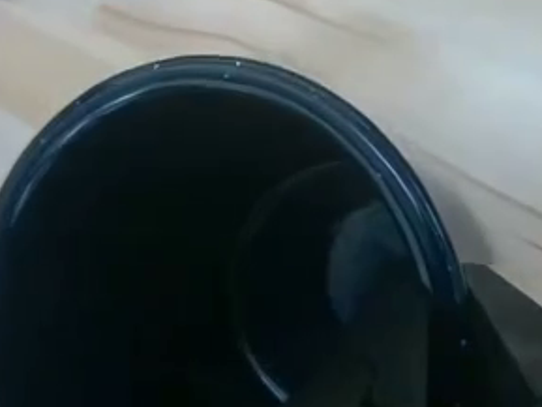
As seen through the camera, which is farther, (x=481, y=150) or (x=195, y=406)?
(x=481, y=150)

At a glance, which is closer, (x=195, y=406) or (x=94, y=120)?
(x=94, y=120)

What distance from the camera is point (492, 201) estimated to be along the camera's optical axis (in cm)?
17.3

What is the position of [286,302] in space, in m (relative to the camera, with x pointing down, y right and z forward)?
(0.027, 0.005, 0.169)

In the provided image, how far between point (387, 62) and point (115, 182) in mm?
95

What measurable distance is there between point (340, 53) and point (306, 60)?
0.039ft

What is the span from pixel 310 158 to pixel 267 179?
0.044 ft

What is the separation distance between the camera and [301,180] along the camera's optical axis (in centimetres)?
16.6

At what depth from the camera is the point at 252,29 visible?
212 mm

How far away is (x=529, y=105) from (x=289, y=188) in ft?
0.247

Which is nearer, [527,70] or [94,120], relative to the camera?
[94,120]

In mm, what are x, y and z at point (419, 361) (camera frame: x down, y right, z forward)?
(18, 17, 69)

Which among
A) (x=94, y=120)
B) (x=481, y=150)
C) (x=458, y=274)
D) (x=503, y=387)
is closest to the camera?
(x=503, y=387)

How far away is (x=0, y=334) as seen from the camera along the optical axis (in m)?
0.130

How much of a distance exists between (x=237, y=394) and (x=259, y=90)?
86 millimetres

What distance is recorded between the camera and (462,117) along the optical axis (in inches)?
7.03

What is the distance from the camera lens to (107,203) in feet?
0.468

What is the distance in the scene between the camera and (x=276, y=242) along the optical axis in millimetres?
170

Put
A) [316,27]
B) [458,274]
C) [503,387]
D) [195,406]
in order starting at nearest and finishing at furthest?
[503,387] → [458,274] → [195,406] → [316,27]

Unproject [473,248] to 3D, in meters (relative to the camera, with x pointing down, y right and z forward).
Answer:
(0.014, 0.060, 0.175)

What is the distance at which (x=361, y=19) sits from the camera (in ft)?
0.639

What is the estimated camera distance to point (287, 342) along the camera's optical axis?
6.62 inches

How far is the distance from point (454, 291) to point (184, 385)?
0.281 ft
